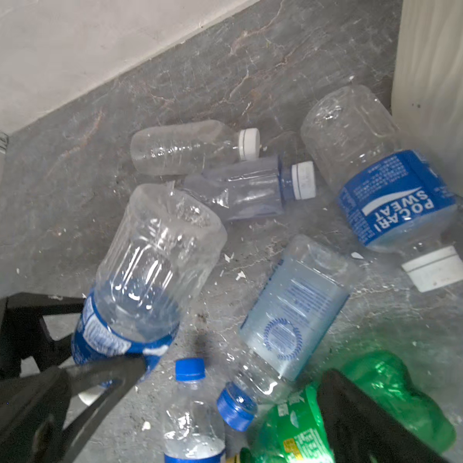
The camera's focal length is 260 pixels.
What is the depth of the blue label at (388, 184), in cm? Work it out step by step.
True span ≈ 4.5 cm
Edge pixels: (378, 161), (406, 222)
Span in pixels = √((406 - 378)² + (222 - 161)²) = 67 px
Distance from the camera = focal length × true span / span in pixels = 260 × 4.5 / 67 = 17.5 cm
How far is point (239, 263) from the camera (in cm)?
29.1
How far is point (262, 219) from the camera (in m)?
0.29
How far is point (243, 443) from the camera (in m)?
0.25
